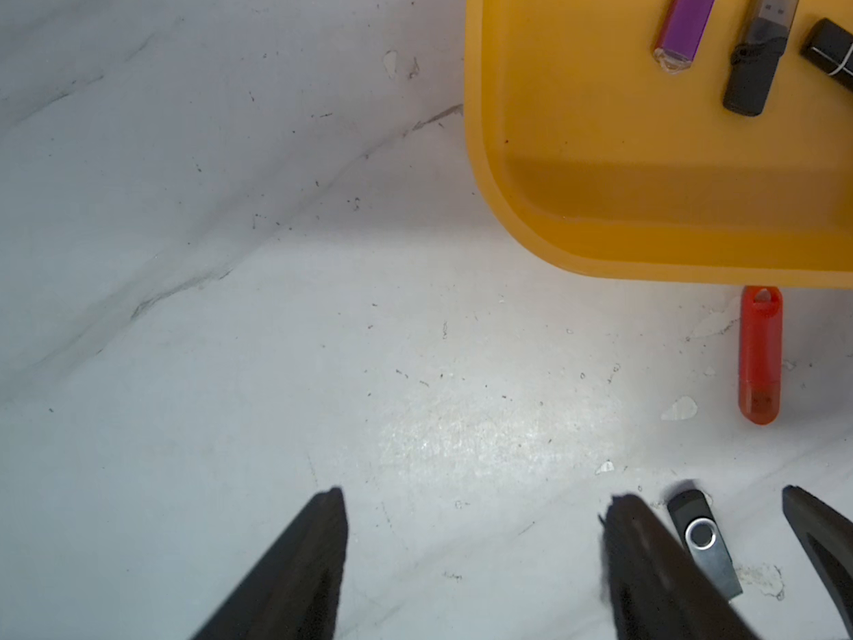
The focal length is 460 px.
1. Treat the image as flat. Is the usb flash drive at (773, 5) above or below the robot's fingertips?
Above.
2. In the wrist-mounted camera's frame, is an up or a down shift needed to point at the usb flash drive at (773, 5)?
Up.
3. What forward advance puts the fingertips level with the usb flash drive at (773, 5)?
Roughly 16.7 cm.
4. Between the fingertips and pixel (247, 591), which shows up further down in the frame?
Pixel (247, 591).
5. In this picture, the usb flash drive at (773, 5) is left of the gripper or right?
Right.
